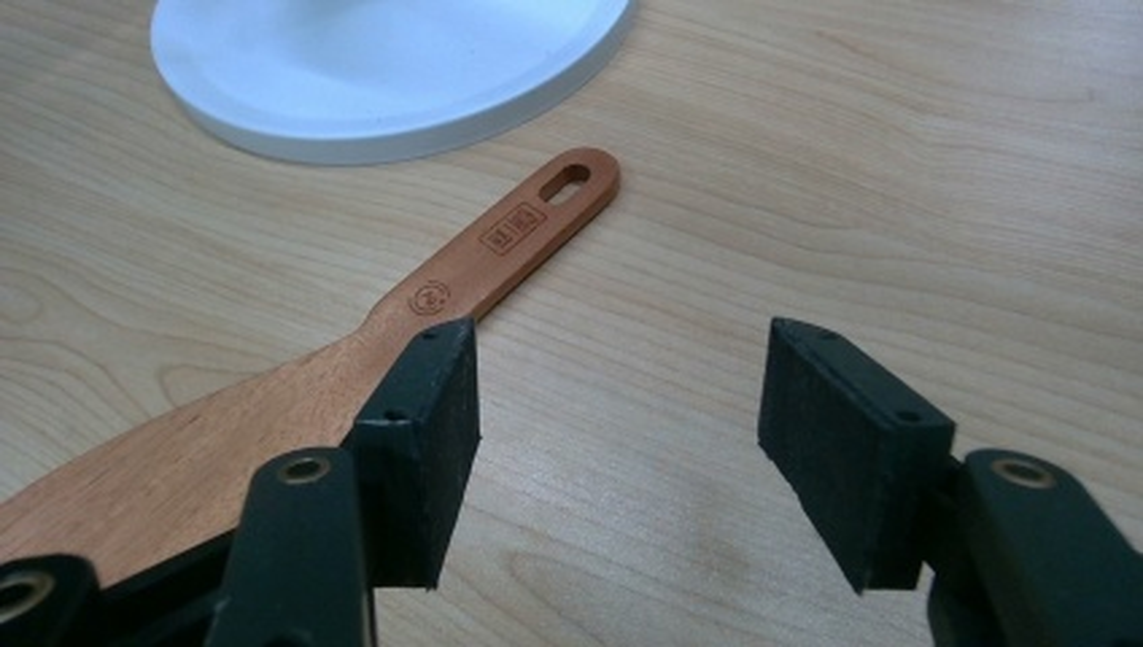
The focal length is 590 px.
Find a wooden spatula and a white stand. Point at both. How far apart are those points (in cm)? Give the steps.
Wooden spatula: pixel (144, 497), depth ~ 14.3 cm
White stand: pixel (327, 82), depth ~ 21.8 cm
Gap across the image ~ 13.4 cm
Depth gap = 21.8 - 14.3 = 7.5 cm
Straight-line distance = sqrt(gap across the image**2 + depth gap**2) = sqrt(13.4**2 + 7.5**2) = 15.4 cm
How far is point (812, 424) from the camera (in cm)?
8.3
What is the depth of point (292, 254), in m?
0.189
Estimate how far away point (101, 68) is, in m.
0.249
